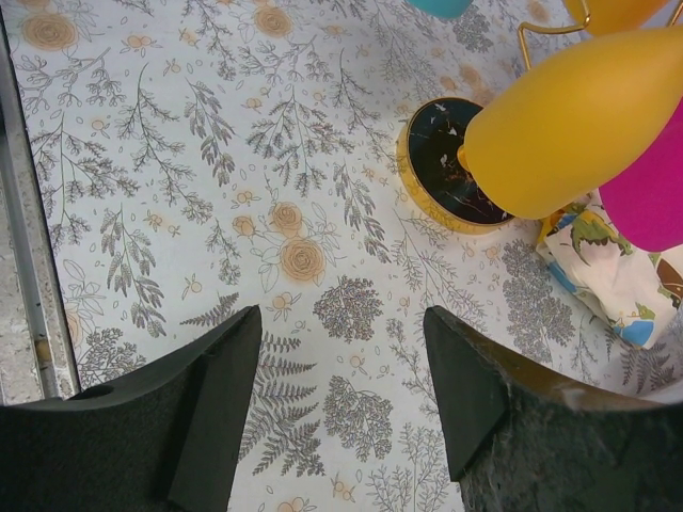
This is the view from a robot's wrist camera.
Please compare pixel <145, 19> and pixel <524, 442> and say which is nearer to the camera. pixel <524, 442>
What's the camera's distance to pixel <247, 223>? 358 mm
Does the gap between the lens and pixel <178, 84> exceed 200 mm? yes
